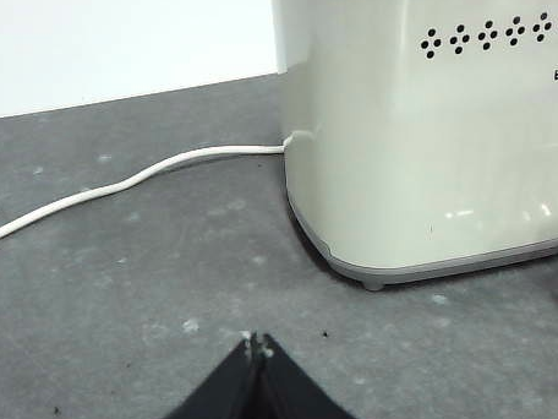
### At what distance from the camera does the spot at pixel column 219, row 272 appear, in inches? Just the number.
14.7

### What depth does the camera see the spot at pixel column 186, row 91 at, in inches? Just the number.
29.5

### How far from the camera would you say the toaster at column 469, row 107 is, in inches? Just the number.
10.8

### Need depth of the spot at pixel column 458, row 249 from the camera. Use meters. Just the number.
0.318

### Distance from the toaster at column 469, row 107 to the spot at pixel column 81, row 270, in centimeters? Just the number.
27.8

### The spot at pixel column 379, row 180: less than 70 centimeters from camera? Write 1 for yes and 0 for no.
1

